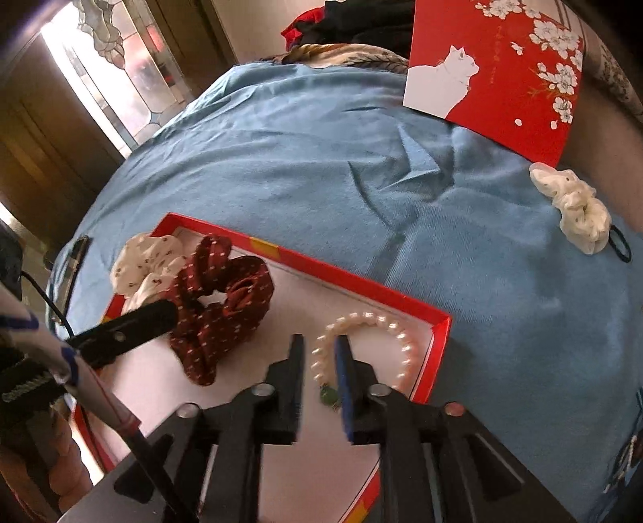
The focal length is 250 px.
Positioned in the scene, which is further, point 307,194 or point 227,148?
point 227,148

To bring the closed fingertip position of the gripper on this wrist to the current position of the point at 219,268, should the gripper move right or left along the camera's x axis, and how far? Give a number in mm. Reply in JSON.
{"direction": "left", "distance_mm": 63}

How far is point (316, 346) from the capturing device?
0.513ft

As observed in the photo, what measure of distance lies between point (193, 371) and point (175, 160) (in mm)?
339

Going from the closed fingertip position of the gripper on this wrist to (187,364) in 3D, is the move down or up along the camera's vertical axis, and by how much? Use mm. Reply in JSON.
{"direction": "down", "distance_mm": 20}

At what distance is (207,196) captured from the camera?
248 mm

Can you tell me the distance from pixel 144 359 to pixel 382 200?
0.257 m

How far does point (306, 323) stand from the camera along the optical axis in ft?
0.545

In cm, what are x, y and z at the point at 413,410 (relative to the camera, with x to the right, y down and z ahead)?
(3.2, 4.5, 6.9)

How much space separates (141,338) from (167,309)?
0.023m

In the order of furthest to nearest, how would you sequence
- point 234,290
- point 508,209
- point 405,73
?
point 405,73 > point 508,209 > point 234,290

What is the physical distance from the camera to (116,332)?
8.9 cm

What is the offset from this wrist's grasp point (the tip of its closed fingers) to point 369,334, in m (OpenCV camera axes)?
(0.032, 0.001, 0.027)

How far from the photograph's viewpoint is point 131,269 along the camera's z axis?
16.9 cm

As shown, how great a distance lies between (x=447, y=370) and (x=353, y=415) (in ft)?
0.333

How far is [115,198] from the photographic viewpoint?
312 millimetres

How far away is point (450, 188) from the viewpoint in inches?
8.05

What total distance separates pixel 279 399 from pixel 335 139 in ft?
0.893

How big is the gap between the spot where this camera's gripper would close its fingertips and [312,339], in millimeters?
31

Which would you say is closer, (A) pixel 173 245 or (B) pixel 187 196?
(A) pixel 173 245

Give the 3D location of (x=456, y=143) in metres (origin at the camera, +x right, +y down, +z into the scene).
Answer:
(0.164, -0.158, 0.227)

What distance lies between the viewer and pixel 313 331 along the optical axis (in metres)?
0.162

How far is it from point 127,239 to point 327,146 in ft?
0.924

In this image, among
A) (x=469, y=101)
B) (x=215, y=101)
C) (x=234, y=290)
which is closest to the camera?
(x=234, y=290)

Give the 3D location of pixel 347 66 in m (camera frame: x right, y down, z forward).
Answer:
(0.054, -0.388, 0.331)

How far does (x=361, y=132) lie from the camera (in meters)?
0.257

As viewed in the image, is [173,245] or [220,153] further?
[220,153]
